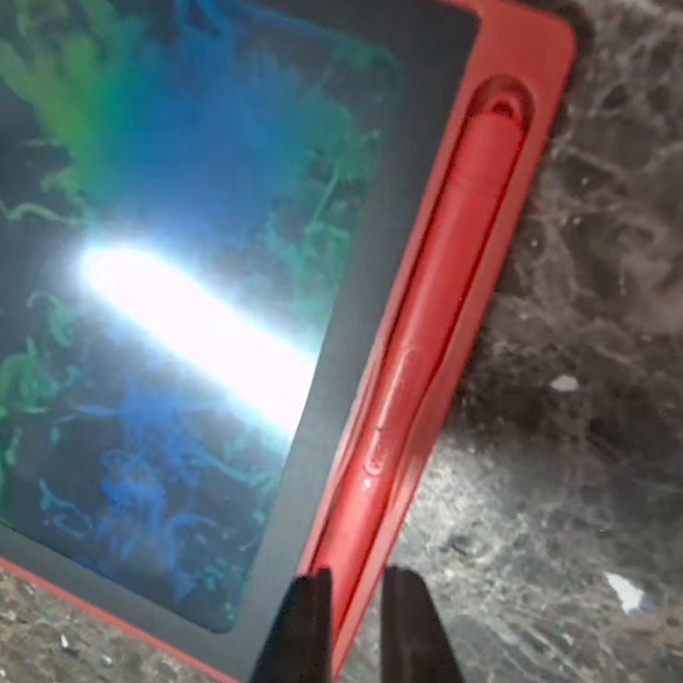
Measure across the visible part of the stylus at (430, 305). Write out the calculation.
Actual span: about 8.8 cm
Edges: (339, 557), (509, 90)
Span in pixels = sqrt((509 - 339)^2 + (557 - 90)^2) = 497 px
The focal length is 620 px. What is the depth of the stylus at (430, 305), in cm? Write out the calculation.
Depth = focal length * actual span / span in pixels = 620 * 8.8 / 497 = 11.0 cm
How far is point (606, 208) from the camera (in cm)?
10.3
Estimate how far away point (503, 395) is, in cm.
11.4
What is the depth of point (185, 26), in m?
0.109
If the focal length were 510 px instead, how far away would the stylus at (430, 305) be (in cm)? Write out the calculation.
Depth = focal length * actual span / span in pixels = 510 * 8.8 / 497 = 9.0 cm
